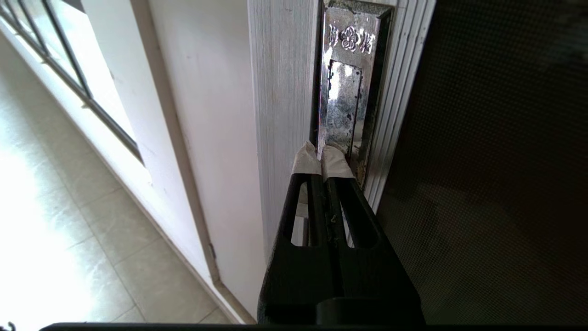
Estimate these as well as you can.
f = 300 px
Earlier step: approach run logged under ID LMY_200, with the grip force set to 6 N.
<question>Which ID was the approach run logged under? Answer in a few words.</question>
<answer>LMY_200</answer>
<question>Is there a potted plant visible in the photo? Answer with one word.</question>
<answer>No</answer>
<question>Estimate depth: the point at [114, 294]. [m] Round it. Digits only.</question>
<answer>1.5</answer>
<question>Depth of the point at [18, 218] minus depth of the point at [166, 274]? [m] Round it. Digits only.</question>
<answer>0.4</answer>
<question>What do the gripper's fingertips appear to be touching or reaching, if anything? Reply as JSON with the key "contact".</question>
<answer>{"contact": "the shiny metal latch plate on the frame"}</answer>
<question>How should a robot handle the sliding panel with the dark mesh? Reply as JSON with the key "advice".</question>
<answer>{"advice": "Slide it gently along its track by the frame or handle, and avoid pushing on the mesh."}</answer>
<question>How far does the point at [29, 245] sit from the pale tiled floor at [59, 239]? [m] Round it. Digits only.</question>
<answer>0.2</answer>
